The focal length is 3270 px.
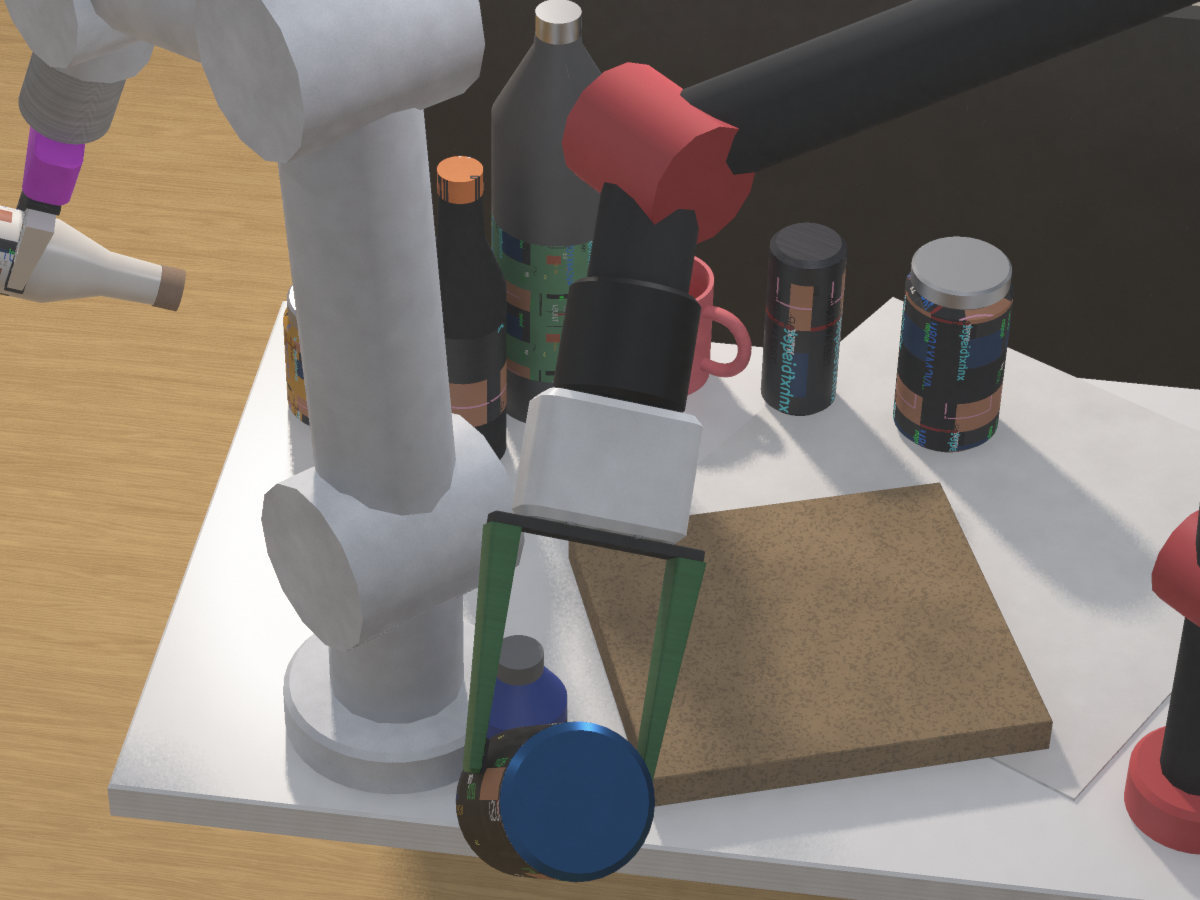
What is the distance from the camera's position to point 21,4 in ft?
6.784

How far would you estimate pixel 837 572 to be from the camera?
212.6 cm

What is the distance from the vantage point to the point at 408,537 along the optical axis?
1.899 m

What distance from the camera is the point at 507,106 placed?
2.147m

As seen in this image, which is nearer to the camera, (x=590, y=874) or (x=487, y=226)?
(x=590, y=874)

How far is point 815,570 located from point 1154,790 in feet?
0.926

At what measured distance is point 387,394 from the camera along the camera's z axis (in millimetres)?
1852

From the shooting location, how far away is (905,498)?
86.04 inches

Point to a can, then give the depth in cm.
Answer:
(557, 802), 150.5 cm

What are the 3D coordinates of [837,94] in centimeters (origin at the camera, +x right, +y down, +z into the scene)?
(11.5, -17.2, 157.6)

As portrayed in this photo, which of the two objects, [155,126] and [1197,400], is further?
[155,126]

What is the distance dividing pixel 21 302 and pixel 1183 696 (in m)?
1.814

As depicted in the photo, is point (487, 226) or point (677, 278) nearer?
point (677, 278)

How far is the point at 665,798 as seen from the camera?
198.9 centimetres

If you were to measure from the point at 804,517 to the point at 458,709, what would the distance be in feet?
0.975

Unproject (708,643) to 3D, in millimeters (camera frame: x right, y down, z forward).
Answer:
(69, 123, 2071)

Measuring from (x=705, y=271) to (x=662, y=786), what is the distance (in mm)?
456

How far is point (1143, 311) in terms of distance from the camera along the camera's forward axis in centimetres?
262.3
